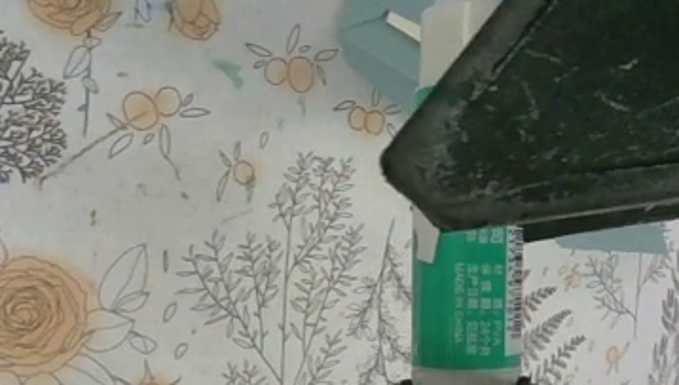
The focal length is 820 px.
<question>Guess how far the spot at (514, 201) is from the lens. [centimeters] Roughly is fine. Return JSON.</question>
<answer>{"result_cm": 9}</answer>
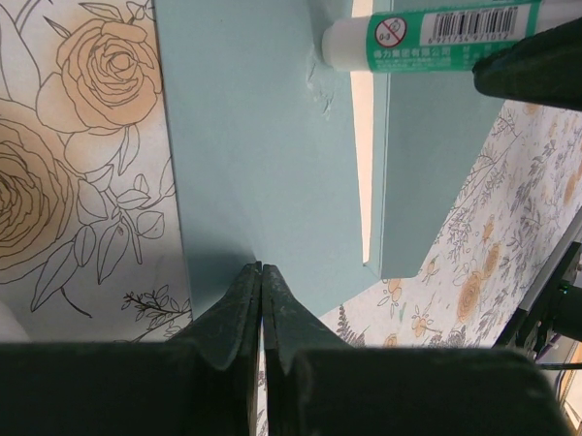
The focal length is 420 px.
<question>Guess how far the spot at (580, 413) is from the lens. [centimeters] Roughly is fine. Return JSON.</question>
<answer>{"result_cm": 84}</answer>
